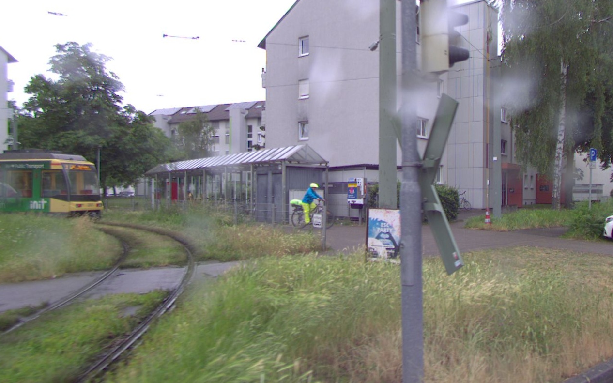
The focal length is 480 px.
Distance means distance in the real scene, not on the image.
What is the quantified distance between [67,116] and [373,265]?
3787cm

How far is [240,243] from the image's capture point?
454 inches

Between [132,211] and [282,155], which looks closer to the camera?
[282,155]

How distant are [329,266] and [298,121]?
81.5 feet

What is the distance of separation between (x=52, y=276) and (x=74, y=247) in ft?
6.75

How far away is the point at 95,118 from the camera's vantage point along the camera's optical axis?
3894cm

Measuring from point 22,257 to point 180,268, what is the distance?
2740 mm

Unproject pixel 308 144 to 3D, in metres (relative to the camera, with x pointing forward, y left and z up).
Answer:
(20.30, -0.14, 1.91)

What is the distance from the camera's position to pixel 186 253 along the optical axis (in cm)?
1128

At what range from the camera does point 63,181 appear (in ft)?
77.4

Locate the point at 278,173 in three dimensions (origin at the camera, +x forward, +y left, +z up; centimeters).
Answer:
(2029, 110, 71)

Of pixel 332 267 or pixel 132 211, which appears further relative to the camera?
pixel 132 211

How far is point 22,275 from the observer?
866 centimetres

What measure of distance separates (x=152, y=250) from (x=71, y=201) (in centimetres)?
1352

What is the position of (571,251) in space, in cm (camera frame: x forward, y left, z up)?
(1172, -681, -147)

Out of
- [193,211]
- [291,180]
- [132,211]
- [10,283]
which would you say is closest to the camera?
[10,283]

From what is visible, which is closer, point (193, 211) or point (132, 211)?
point (193, 211)

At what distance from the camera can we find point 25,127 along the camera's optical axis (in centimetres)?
3826

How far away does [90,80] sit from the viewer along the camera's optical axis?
40484 millimetres

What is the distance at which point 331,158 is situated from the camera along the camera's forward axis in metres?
29.6

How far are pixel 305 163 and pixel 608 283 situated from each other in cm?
1402

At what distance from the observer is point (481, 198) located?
29170mm

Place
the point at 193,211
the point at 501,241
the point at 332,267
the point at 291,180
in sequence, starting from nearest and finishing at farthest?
the point at 332,267 → the point at 501,241 → the point at 193,211 → the point at 291,180
